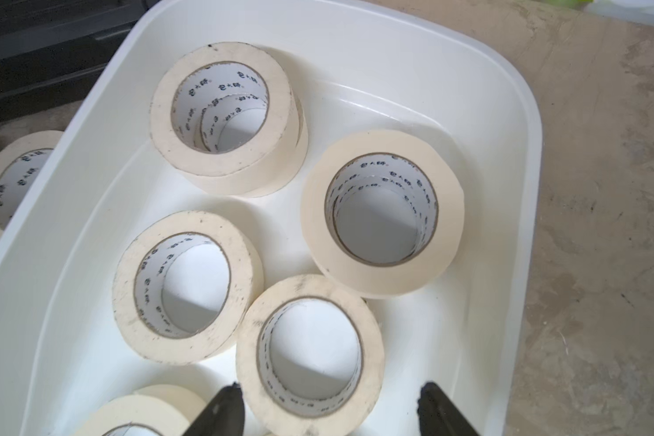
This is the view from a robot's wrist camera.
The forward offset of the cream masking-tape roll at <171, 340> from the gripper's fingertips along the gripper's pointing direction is 10.7 centimetres.
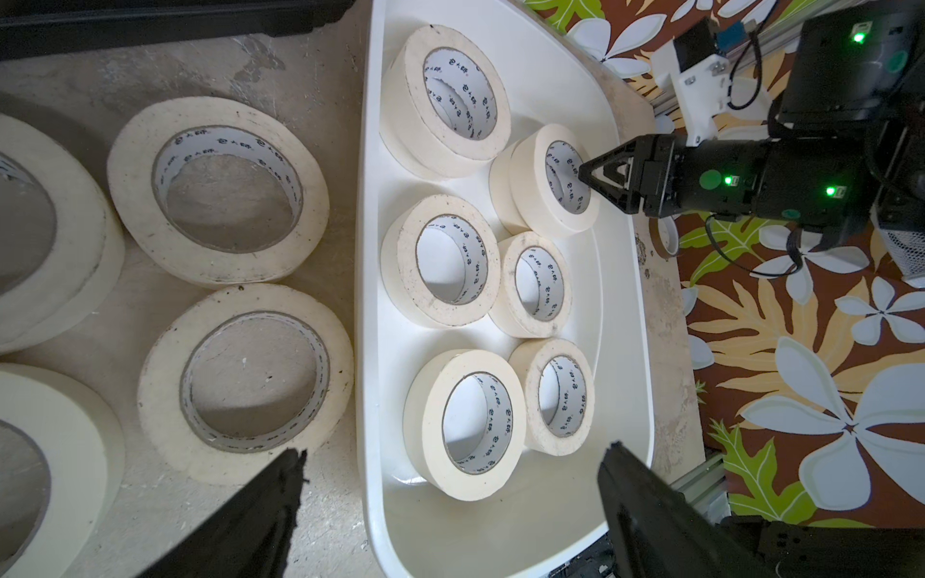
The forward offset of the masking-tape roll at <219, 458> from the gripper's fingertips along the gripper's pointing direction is 6.1 centimetres.
